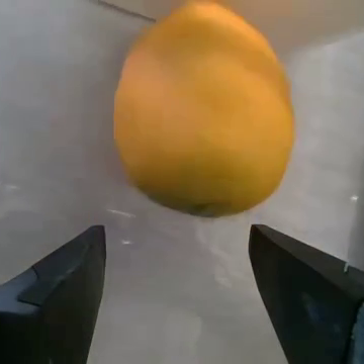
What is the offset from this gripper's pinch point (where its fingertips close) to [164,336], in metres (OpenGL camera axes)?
(-0.008, -0.046, -0.025)

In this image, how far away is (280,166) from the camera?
0.343 ft

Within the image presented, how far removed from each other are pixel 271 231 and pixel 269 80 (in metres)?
0.05

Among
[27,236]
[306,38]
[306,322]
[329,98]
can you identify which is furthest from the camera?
[329,98]

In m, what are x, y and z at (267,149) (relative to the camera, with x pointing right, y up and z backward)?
(0.025, 0.010, -0.100)

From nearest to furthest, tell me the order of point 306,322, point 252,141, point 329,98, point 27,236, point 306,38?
point 306,322 < point 252,141 < point 27,236 < point 306,38 < point 329,98

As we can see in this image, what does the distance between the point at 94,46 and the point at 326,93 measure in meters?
0.11

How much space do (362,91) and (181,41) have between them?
11.5 centimetres

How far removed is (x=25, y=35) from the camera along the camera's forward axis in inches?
4.75

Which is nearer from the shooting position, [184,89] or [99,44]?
[184,89]

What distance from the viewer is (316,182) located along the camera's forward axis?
0.16 metres

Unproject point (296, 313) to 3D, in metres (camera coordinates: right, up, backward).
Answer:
(0.027, -0.031, -0.080)

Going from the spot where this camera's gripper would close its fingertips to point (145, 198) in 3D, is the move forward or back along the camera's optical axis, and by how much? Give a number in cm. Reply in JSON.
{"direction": "forward", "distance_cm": 2.4}

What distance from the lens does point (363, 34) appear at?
0.17 meters

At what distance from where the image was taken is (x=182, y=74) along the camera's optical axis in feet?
0.31

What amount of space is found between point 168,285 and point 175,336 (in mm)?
22

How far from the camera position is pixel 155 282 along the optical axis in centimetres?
13.4

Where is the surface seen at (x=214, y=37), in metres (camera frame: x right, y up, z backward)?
(0.009, 0.042, -0.097)

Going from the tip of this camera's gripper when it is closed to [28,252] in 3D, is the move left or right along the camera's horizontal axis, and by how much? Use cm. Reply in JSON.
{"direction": "left", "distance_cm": 5.9}

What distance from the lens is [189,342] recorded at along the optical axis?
13.8 centimetres

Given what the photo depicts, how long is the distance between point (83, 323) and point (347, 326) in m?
0.06

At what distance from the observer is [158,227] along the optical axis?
5.32 inches

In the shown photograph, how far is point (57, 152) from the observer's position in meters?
0.12

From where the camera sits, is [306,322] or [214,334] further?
[214,334]

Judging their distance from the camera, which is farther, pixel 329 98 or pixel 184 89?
pixel 329 98

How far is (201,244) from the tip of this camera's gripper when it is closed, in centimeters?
3.3

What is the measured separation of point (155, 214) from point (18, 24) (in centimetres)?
9.1
